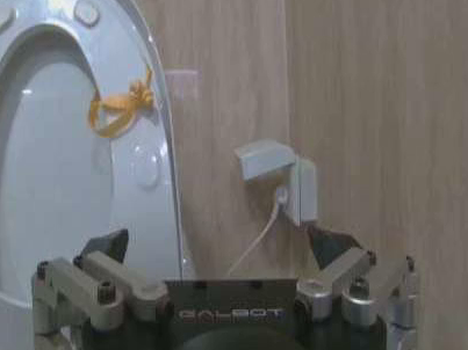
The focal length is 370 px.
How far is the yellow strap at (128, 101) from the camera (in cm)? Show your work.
Actual span ~ 9.7 cm
Opposite edges: (89, 122), (151, 90)
Span in the image = sqrt((151 - 89)**2 + (122 - 90)**2) = 70 px
Distance = focal length * actual span / span in the image = 370 * 9.7 / 70 = 51.3 cm
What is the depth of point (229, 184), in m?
0.852
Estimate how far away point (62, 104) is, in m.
0.578
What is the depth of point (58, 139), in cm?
57.0
